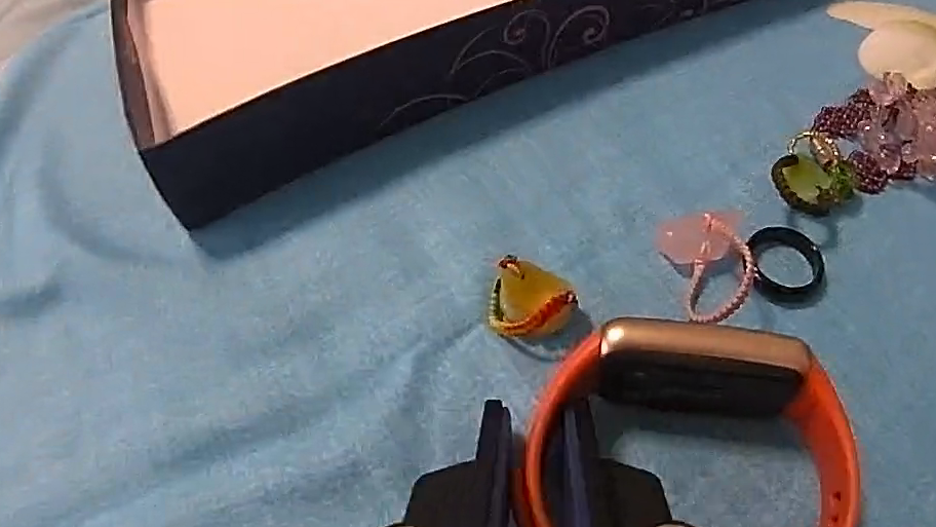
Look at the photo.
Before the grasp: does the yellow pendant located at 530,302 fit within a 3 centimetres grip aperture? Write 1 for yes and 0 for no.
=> 1
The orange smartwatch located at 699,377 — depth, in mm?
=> 120 millimetres.
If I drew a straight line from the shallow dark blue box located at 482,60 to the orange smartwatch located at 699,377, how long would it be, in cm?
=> 11.5 centimetres.
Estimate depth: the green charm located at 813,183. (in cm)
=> 16.6 centimetres.
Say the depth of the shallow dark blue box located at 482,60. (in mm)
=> 184 millimetres.
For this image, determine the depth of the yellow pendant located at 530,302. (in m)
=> 0.141 metres.
